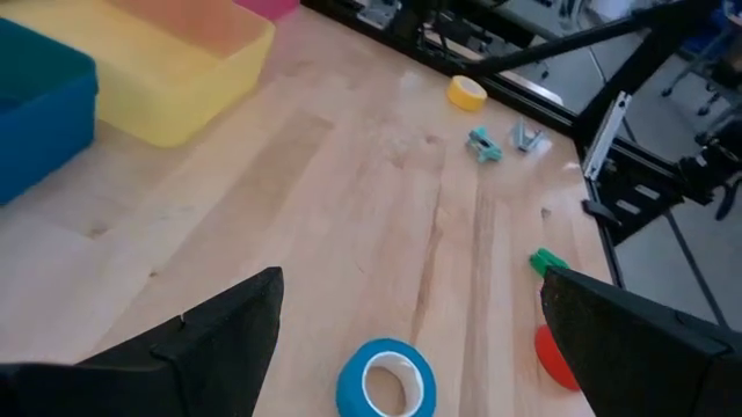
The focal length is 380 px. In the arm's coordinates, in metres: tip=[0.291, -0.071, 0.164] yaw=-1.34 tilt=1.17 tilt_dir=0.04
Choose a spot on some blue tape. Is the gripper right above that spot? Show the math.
Blue tape: pixel (386, 377)
Spot straight below the gripper: below the image
Offset right in the image ≈ 0.069 m
Offset up in the image ≈ 0.039 m
Image right, in the arm's axes = (cos(yaw), sin(yaw)) = (cos(-1.34), sin(-1.34)) = (0.229, -0.973)
Image up, in the arm's axes = (-sin(yaw), cos(yaw)) = (0.973, 0.229)
Move = offset right * image right + offset up * image up = 0.069 * (0.229, -0.973) + 0.039 * (0.973, 0.229) = (0.054, -0.058) m
New position = tip + move = (0.291, -0.071) + (0.054, -0.058) = (0.345, -0.129) m
Distance to move = sqrt(0.054^2 + (-0.058)^2) = 0.079 m
Lined up (within 0.02 m)? 0.079 >= 0.02, so no
